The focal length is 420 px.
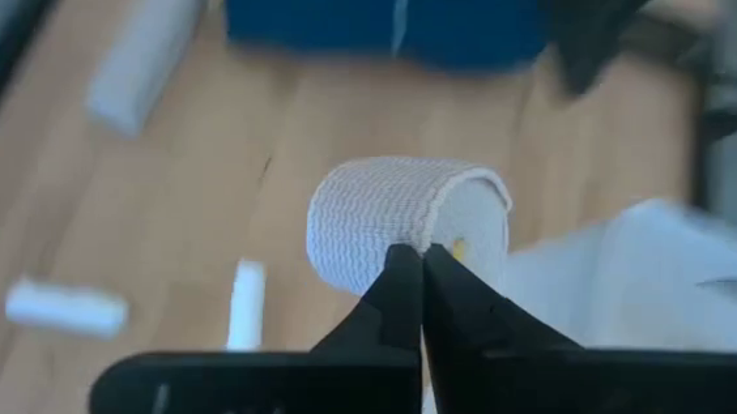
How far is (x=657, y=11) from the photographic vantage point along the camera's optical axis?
55.8 centimetres

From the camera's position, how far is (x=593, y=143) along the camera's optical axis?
494 mm

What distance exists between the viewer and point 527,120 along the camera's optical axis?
1.569 ft

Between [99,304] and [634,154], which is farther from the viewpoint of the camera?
[634,154]

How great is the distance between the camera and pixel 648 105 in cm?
52.8

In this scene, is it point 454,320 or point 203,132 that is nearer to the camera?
point 454,320

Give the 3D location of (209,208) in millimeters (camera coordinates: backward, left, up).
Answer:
(-375, 143, -1)

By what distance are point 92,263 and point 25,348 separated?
7.6cm

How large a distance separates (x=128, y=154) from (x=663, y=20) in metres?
0.672

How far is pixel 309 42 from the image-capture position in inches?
16.39

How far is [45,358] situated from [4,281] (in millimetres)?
69

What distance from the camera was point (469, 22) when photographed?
0.414 m

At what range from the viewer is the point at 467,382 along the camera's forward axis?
2.34 inches

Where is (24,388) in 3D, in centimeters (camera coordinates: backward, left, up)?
(-31.5, 26.1, -13.8)

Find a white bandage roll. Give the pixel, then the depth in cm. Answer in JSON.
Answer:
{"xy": [403, 223], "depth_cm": 11.5}

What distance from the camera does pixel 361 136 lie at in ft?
1.396

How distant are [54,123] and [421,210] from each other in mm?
385

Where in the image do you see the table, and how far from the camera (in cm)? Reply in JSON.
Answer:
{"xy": [149, 217], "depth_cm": 36.2}

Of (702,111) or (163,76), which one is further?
(702,111)
